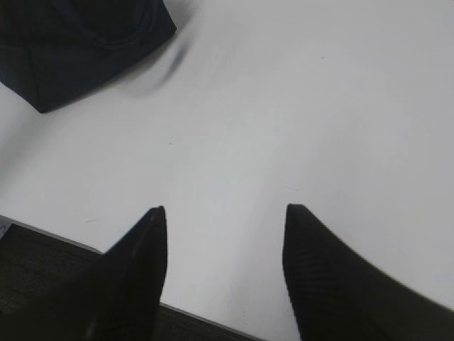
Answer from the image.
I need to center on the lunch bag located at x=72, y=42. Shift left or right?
left
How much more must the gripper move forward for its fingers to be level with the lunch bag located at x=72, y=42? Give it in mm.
310
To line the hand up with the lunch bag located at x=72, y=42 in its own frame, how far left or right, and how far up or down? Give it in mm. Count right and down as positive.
(-163, -28)
